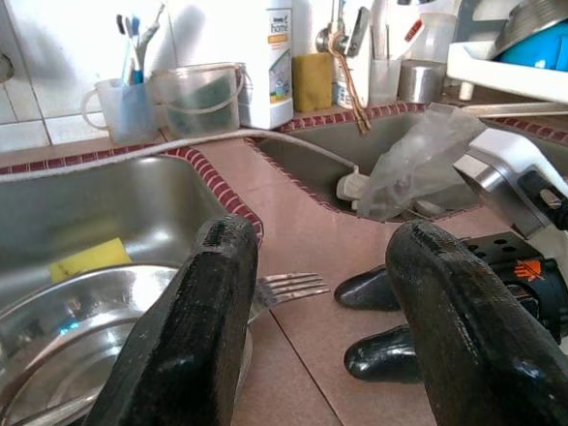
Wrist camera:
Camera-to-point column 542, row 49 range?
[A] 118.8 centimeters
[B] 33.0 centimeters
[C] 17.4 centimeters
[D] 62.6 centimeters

D

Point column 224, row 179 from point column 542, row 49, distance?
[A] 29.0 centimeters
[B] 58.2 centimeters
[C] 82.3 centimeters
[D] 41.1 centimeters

B

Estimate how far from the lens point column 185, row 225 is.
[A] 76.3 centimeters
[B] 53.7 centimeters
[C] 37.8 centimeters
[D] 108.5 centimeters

B

